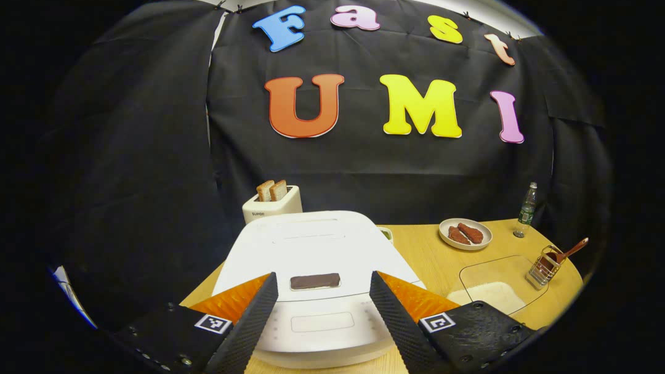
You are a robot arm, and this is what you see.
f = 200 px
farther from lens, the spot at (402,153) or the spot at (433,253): the spot at (402,153)
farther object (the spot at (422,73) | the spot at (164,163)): the spot at (422,73)
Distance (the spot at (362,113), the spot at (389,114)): 9.6 cm
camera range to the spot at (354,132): 65.4 cm
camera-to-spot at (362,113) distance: 63.7 cm
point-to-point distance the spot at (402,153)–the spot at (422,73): 38.5 cm
